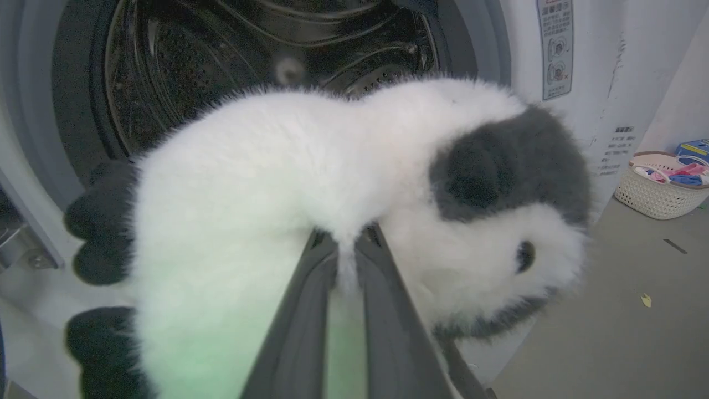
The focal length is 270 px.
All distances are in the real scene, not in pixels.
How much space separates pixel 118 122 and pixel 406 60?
1.560 ft

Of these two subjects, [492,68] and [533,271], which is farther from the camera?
[492,68]

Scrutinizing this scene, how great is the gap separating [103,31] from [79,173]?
10.7cm

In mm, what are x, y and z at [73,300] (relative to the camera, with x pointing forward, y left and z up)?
(223, 238, -93)

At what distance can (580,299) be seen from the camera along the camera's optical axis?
627 millimetres

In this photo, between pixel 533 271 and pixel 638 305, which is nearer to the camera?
pixel 533 271

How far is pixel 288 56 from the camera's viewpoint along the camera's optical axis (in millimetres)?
487

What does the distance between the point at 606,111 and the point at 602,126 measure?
13 mm

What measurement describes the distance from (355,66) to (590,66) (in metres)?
0.398

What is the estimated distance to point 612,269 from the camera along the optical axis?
27.48 inches

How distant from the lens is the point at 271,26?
45.7cm

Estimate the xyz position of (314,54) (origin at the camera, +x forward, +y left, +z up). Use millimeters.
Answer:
(493, 66, 252)

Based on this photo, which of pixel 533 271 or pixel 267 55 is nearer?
pixel 533 271

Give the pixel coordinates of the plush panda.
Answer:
(266, 165)

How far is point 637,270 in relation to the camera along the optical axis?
0.692 m

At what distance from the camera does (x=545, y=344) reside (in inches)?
21.35

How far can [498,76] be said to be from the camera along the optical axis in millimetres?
185

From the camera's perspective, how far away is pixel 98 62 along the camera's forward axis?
20.0 cm
